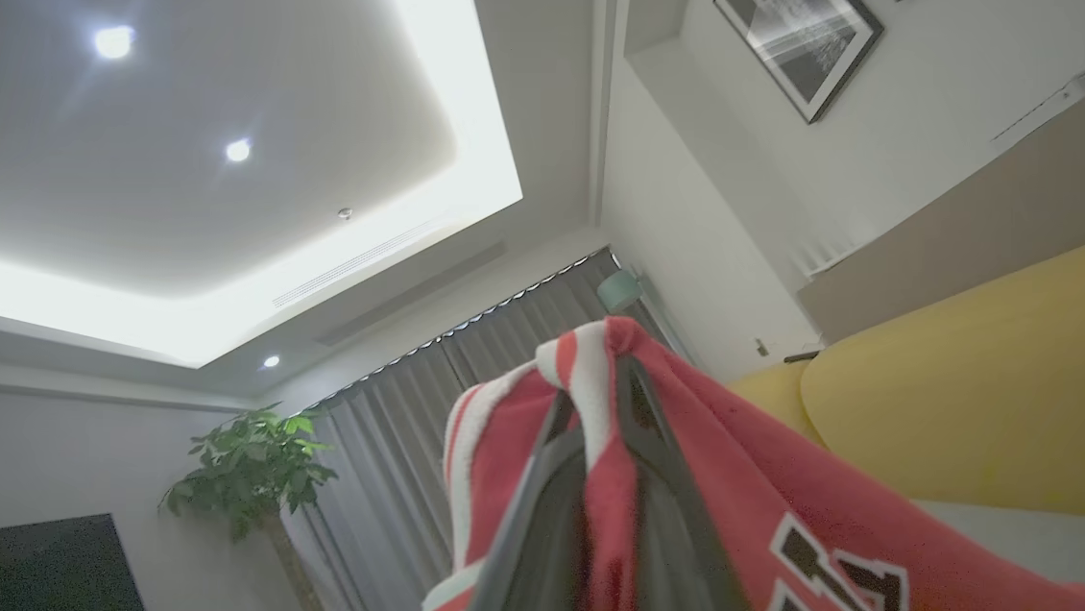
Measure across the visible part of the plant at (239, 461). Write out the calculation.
Physical size ~ 58.4 cm
Opposite edges: (222, 425), (266, 516)
Size in the image = sqrt((266 - 222)**2 + (516 - 425)**2) = 101 px
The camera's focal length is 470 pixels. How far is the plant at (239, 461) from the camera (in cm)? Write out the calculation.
Distance = focal length * physical size / size in the image = 470 * 58.4 / 101 = 271.8 cm
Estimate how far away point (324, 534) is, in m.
3.30
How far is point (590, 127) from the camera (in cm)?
277.5
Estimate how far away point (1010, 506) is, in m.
0.89
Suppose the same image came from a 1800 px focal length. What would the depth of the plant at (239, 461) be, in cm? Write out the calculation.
Distance = focal length * physical size / size in the image = 1800 * 58.4 / 101 = 1040.8 cm
